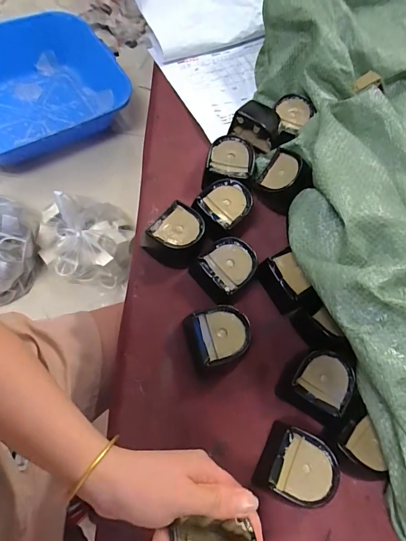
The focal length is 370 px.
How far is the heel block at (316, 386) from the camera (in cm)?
37.6
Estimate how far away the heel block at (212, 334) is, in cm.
38.1
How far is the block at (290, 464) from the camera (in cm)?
34.2
